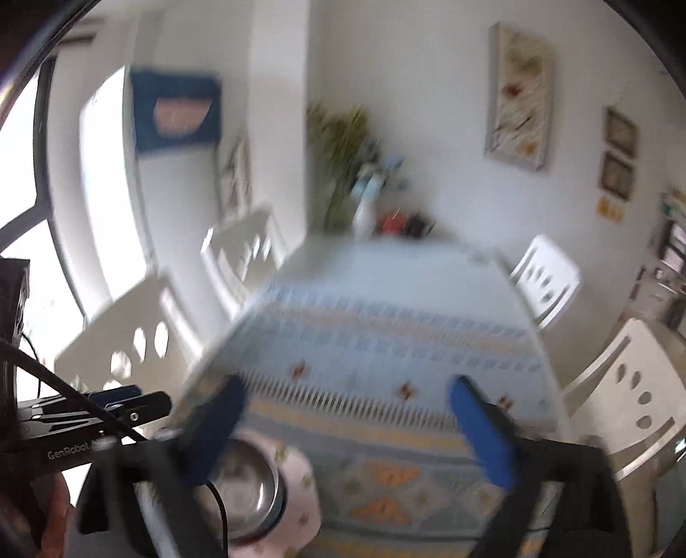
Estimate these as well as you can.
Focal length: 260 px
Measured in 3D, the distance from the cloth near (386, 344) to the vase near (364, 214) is 637 mm.
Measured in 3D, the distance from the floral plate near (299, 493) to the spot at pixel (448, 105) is 1209 mm.
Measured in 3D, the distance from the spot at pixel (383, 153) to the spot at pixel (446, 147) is 259 mm.
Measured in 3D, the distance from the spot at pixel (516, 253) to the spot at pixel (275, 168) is 1103 mm.
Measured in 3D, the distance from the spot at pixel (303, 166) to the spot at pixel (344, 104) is 336 mm.
